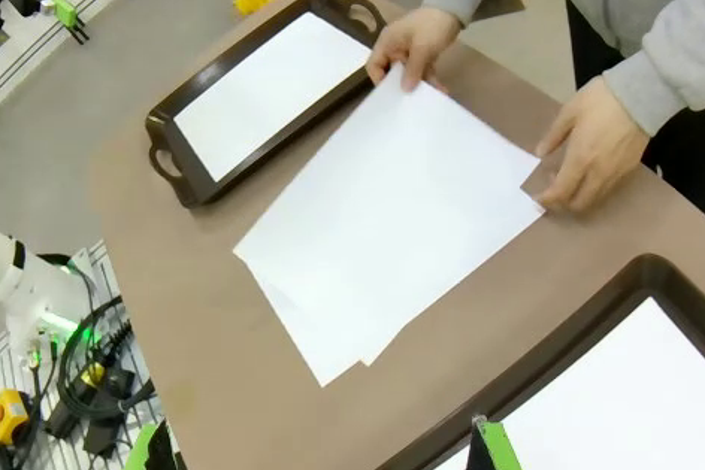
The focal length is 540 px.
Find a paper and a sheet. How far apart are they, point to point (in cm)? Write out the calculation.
Paper: at (311, 57), depth ≈ 78.8 cm
Sheet: at (408, 199), depth ≈ 60.2 cm
Offset across the image ≈ 27.5 cm
Depth offset = 78.8 - 60.2 = 18.6 cm
Total distance = sqrt(offset across the image^2 + depth offset^2) = sqrt(27.5^2 + 18.6^2) = 33.2 cm
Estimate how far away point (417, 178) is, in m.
0.611
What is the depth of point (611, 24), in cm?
55.2
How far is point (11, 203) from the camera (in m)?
2.838
